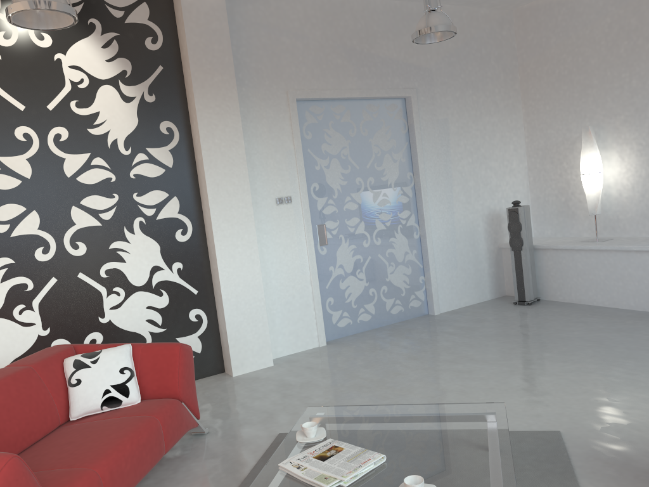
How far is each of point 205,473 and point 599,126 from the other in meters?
5.48

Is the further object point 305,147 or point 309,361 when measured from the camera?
point 305,147

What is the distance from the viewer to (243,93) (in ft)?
17.2

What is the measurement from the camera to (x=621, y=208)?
6169 mm

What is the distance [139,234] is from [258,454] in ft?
7.46

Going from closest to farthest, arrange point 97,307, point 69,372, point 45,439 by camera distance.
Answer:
point 45,439 < point 69,372 < point 97,307

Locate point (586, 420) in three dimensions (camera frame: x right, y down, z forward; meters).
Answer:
(1.54, 1.04, 3.30)

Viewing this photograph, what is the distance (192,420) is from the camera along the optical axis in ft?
11.7

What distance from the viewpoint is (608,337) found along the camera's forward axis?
4.80m

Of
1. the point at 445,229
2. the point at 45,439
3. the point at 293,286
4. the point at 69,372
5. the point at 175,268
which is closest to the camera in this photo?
the point at 45,439

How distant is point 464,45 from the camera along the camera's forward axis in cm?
661

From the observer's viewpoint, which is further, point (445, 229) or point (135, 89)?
point (445, 229)

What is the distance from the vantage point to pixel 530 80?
6942mm

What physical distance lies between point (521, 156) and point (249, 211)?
385 cm

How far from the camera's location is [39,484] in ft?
7.24

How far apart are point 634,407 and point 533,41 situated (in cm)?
489

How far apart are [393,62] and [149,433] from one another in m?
4.61

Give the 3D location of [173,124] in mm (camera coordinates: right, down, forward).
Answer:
(-1317, -1040, 4917)

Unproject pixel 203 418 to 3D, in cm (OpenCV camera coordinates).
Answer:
(-88, 127, 408)

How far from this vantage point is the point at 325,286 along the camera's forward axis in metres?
5.80

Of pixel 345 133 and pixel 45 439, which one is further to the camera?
pixel 345 133

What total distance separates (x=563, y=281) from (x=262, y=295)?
11.2 feet

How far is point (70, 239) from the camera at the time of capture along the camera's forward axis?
4512 mm
